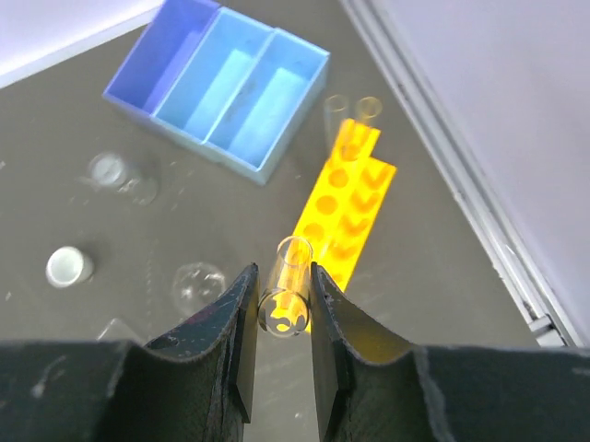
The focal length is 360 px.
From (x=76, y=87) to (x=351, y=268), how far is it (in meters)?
0.48

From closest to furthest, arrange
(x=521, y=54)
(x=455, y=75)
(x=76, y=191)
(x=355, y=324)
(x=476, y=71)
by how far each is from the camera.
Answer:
(x=355, y=324) → (x=521, y=54) → (x=476, y=71) → (x=455, y=75) → (x=76, y=191)

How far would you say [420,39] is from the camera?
0.49 meters

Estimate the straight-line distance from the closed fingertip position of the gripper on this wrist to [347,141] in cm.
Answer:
26.9

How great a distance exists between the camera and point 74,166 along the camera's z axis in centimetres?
50.3

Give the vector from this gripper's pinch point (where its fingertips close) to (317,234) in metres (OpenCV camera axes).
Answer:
(0.027, -0.010, 0.223)

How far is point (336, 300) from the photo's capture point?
0.340 feet

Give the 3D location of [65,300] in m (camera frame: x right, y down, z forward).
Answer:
(-0.299, 0.100, 0.467)

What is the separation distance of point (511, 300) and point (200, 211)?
40.7 centimetres

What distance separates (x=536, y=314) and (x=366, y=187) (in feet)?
0.88

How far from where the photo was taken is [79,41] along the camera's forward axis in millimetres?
543

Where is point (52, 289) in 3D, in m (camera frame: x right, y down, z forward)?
(-0.320, 0.086, 0.470)

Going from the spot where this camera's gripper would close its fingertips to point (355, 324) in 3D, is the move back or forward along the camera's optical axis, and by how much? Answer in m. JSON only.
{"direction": "back", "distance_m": 0.062}

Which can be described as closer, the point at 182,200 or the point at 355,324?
the point at 355,324

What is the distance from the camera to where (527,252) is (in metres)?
0.49

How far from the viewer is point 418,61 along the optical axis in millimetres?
518

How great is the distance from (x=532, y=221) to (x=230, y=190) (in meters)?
0.40

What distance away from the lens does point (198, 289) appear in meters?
0.46

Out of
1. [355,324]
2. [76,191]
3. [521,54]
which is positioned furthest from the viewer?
[76,191]

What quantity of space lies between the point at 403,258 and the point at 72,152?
1.566ft

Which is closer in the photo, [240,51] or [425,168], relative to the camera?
[425,168]

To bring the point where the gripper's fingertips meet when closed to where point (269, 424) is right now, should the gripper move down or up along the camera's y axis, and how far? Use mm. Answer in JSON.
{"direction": "down", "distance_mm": 218}

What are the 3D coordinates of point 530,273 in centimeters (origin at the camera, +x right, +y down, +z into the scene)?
(31.8, 6.7, 48.3)

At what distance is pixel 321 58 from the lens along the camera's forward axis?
1.436 feet

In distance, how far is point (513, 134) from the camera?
1.373 ft

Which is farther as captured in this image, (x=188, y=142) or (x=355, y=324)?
(x=188, y=142)

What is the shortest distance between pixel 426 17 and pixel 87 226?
52.7 centimetres
